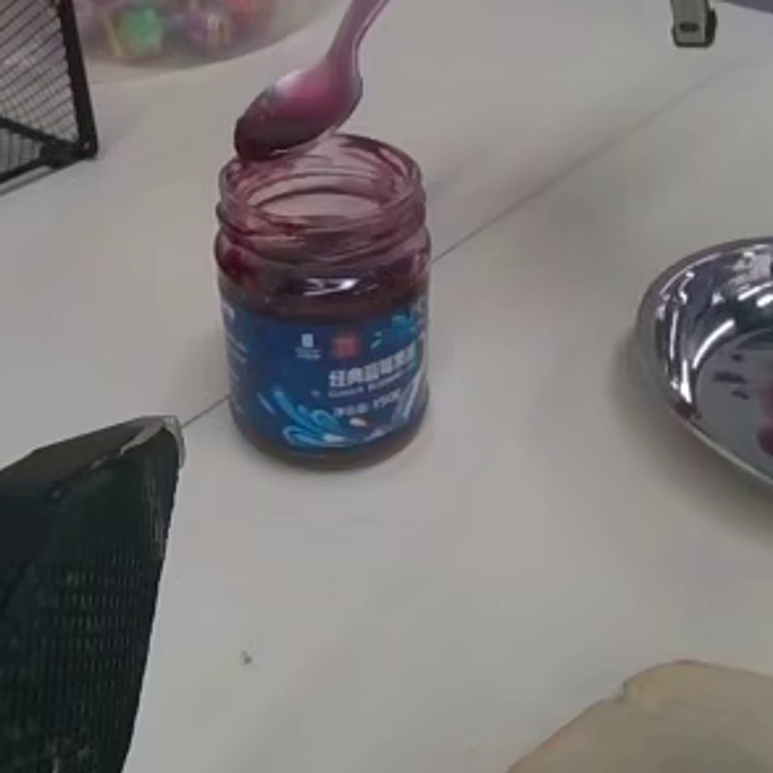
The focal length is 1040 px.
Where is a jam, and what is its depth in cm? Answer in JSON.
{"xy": [324, 245], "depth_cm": 25.6}
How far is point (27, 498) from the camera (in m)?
0.075
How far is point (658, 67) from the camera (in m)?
0.564
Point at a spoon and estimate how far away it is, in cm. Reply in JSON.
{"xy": [311, 101], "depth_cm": 26.9}
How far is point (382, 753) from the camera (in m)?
0.222
